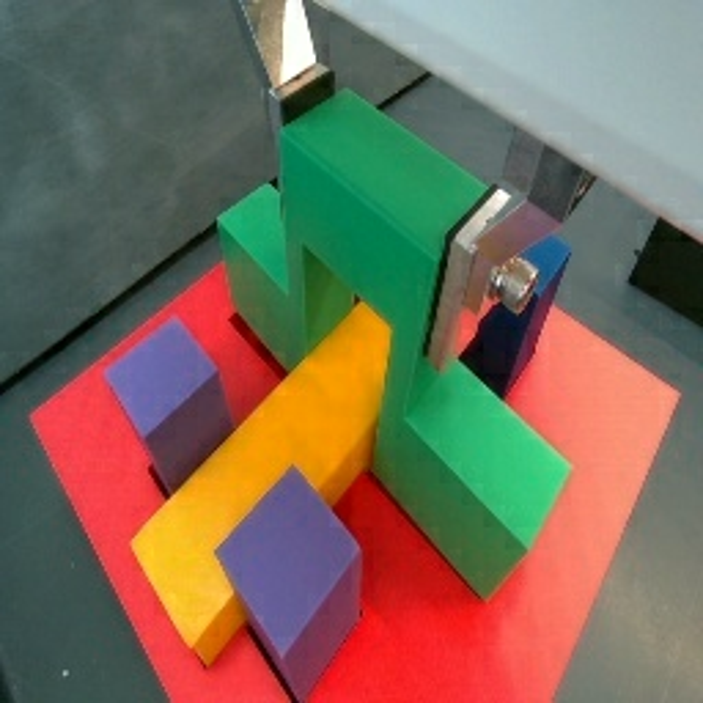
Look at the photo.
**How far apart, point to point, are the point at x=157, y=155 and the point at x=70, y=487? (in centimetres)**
22.0 centimetres

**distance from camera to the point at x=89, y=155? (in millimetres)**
313 millimetres

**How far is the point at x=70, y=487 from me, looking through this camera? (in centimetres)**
19.2 centimetres

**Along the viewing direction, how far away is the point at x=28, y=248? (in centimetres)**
29.3 centimetres

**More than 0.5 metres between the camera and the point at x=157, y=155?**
No

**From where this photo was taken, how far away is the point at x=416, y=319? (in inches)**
4.9 inches

